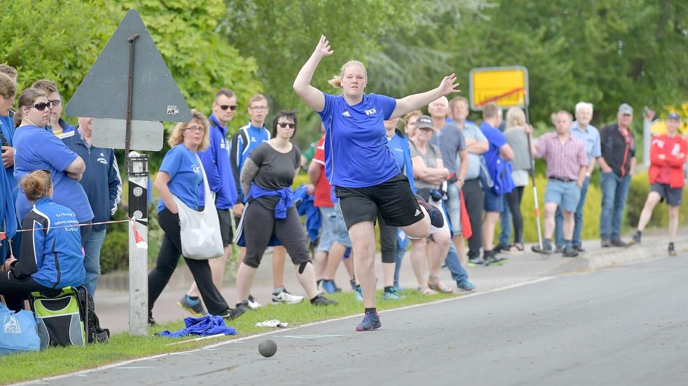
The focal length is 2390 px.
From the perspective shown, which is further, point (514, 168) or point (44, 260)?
point (514, 168)

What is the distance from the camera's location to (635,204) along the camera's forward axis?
174 feet

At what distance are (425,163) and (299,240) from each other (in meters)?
2.64

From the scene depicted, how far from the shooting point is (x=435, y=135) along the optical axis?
28234mm

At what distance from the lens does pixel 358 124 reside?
18.5 metres

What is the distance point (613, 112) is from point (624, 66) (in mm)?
3136

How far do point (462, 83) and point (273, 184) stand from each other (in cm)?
3631

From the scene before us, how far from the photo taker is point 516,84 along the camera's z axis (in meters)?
46.7

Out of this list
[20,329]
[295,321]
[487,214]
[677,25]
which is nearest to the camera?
[20,329]

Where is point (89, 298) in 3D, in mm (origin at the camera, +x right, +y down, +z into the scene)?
(-1957, 815, 18391)

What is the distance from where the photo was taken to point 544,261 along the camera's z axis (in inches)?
1291

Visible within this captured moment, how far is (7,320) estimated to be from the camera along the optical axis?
17.0 m

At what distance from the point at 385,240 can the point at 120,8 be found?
20.4 feet

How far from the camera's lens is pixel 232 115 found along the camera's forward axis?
24562 millimetres

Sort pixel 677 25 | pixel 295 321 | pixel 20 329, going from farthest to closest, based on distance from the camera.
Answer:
pixel 677 25, pixel 295 321, pixel 20 329

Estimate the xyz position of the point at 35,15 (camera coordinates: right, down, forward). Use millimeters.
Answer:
(-2901, -1674, 22500)

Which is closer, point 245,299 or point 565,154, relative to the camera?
point 245,299

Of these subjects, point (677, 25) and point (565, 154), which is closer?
point (565, 154)

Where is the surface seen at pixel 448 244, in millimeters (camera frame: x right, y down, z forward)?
(1099, 542, 25234)

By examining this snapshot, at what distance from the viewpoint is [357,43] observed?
38.6 m

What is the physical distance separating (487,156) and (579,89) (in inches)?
913

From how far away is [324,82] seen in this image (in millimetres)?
39469

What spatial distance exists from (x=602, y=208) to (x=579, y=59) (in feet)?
62.6
